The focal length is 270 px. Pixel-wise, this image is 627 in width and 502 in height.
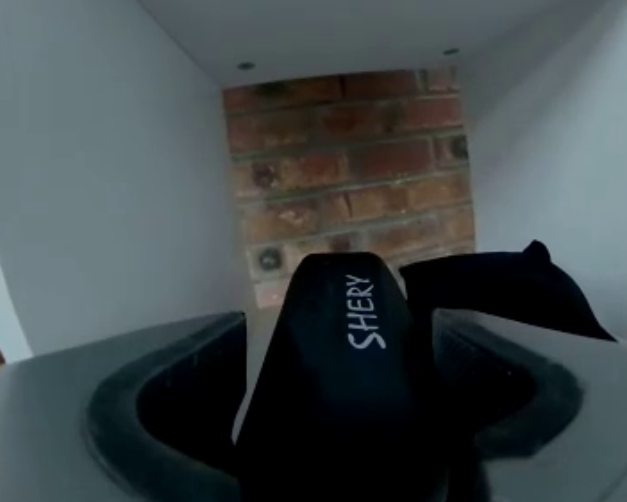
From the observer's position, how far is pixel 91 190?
70 mm

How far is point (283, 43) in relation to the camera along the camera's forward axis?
15.0 cm

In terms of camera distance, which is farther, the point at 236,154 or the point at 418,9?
the point at 236,154

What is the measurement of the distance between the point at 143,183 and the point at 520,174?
0.265 metres

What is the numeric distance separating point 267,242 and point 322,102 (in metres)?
0.199

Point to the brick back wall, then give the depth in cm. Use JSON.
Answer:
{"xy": [343, 168], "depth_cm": 34.0}

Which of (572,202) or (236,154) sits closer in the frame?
(572,202)

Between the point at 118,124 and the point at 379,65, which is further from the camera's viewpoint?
the point at 379,65

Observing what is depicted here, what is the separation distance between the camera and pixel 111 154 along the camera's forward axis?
0.257 ft

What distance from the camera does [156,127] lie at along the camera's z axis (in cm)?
10.9

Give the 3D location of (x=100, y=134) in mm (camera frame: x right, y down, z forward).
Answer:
(-71, -34, 71)

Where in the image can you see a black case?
(343,461)

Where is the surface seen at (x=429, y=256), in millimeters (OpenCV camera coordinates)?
(173, 13, 389)

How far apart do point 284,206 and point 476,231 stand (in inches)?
9.31

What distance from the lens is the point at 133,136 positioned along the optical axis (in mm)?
91

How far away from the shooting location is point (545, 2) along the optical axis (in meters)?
0.087

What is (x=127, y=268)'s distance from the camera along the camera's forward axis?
0.292ft

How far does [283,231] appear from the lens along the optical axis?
14.11 inches

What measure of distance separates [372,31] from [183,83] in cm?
13.2
